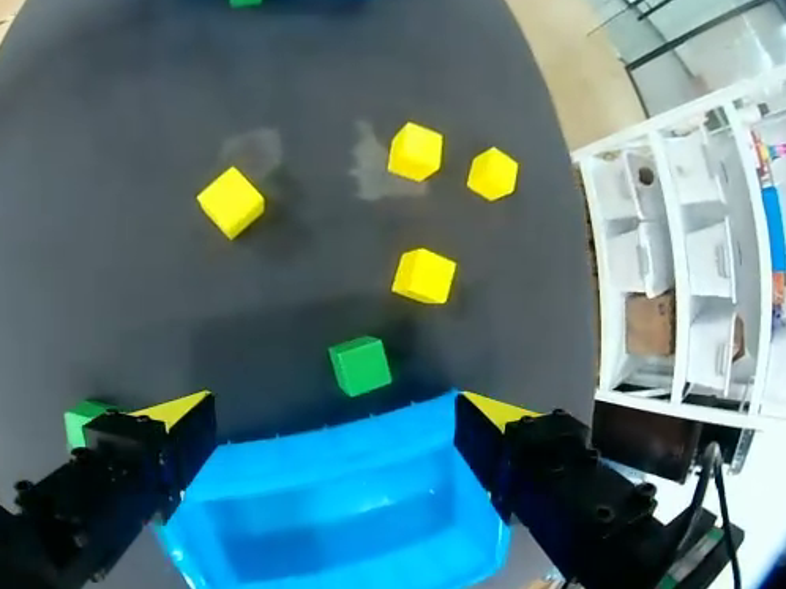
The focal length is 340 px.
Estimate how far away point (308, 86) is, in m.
0.232
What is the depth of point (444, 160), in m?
0.257
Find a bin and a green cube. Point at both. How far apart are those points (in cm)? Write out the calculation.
Bin: pixel (338, 543), depth: about 21.5 cm
Green cube: pixel (359, 365), depth: about 20.3 cm
Difference in the image plane: about 16.7 cm
Depth difference = 21.5 - 20.3 = 1.2 cm
Straight-line distance = sqrt(difference in the image plane^2 + depth difference^2) = sqrt(16.7^2 + 1.2^2) = 16.7 cm
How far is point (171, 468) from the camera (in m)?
0.065
